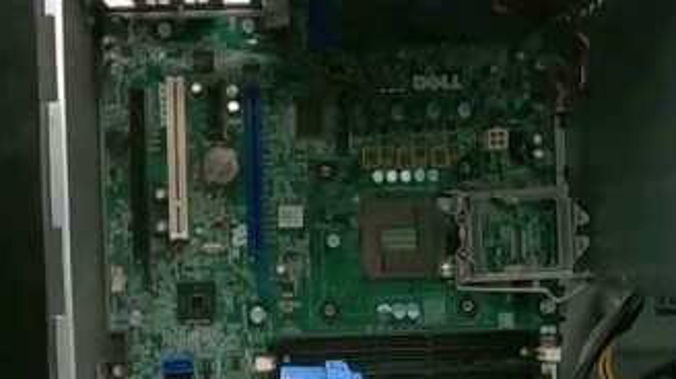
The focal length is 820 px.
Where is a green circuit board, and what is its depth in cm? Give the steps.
Location: (289, 184)
Opposite edges: (106, 238), (561, 238)
Apparent span = 561 - 106 = 455 px
True span ≈ 24.3 cm
Depth = focal length · true span / apparent span = 820 · 24.3 / 455 = 43.8 cm
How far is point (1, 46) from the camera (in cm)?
28.2
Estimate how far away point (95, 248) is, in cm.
42.9
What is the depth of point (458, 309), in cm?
44.0
